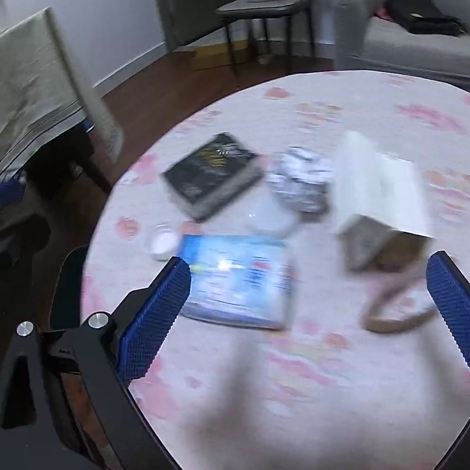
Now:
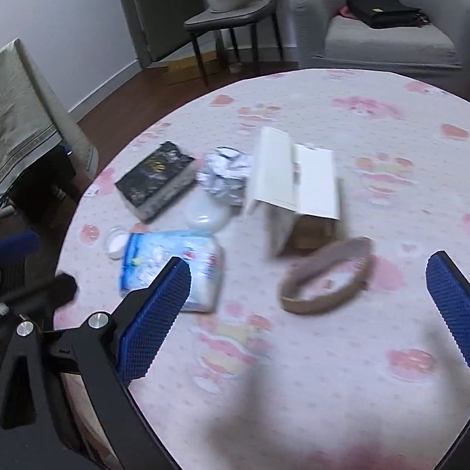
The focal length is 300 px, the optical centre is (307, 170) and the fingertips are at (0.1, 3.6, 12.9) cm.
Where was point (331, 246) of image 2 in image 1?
[418, 265]
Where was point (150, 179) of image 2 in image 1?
[206, 174]
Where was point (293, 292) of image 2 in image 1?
[375, 310]
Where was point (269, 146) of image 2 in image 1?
[359, 154]
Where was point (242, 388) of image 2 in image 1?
[316, 410]
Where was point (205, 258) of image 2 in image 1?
[279, 270]
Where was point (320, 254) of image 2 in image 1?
[408, 272]
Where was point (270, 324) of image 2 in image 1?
[349, 343]
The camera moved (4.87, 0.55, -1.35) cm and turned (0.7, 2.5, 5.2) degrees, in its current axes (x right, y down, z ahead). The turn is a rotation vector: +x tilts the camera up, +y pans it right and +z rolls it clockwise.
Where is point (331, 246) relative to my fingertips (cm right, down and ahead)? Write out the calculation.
Match in image 1: (418, 265)
Lens distortion: too large to triangulate
Depth ≈ 17.8 cm
Right of the camera = (x − centre x) × depth ÷ focal length = (331 − 307) × 17.8 ÷ 300 = 1.4 cm
Down from the camera = (y − centre y) × depth ÷ focal length = (246 − 170) × 17.8 ÷ 300 = 4.5 cm
From the fingertips = (right, down, depth) − fingertips = (1.4, 4.5, 17.8) − (0.1, 3.6, 12.9) = (1.3, 0.9, 4.9) cm
Between the fingers? no
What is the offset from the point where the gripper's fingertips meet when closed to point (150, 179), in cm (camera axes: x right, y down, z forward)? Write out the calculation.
Match in image 1: (206, 174)
Lens distortion: too large to triangulate
Depth ≈ 23.5 cm
Right of the camera ≈ -13.7 cm
Down from the camera ≈ 0.8 cm
From the fingertips = (right, down, depth) − fingertips = (-13.7, 0.8, 23.5) − (0.1, 3.6, 12.9) = (-13.8, -2.8, 10.6) cm
Between the fingers? no
